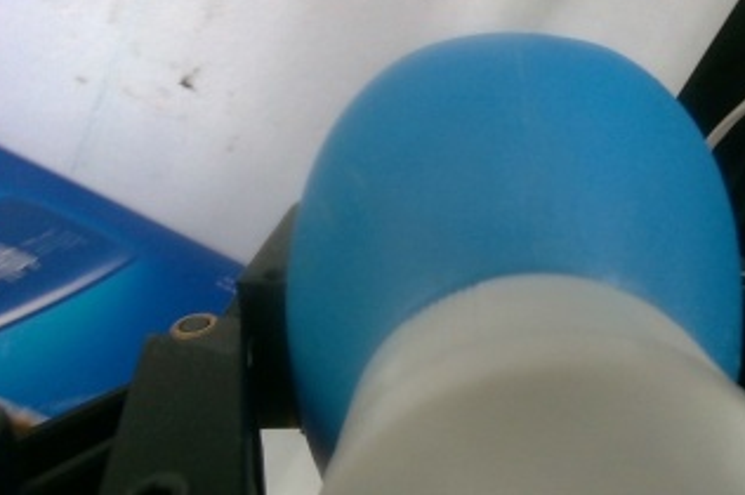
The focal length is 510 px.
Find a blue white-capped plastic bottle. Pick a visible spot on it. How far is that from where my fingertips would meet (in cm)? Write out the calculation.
Where the fingertips would meet: pixel (473, 246), depth ≈ 11.4 cm
Blue white-capped plastic bottle: pixel (515, 312), depth ≈ 6.5 cm
Ahead = object depth - fingertip depth = 6.5 - 11.4 = -4.9 cm
Right of the fingertips ≈ 0.1 cm
Down from the fingertips ≈ 0.5 cm
Straight-line distance = sqrt(ahead^2 + right^2 + down^2) = sqrt((-4.9)^2 + 0.1^2 + 0.5^2) = 4.9 cm
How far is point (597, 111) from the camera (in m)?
0.084
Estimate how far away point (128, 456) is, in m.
0.062
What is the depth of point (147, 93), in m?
0.289
